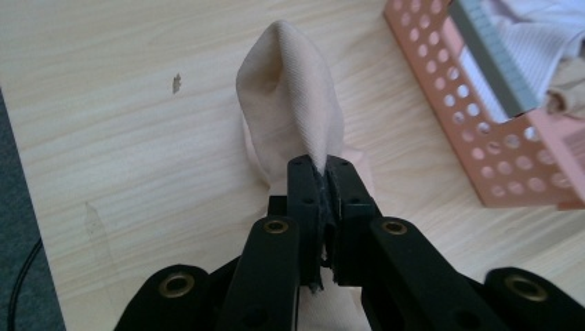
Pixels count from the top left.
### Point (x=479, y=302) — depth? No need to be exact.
5 centimetres

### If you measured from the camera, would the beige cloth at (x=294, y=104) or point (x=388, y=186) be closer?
the beige cloth at (x=294, y=104)

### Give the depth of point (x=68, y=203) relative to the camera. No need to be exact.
19 centimetres

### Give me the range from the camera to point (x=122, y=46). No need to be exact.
22 centimetres

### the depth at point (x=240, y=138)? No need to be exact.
22 centimetres

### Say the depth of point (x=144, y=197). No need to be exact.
20 centimetres

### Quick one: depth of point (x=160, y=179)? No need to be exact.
21 centimetres

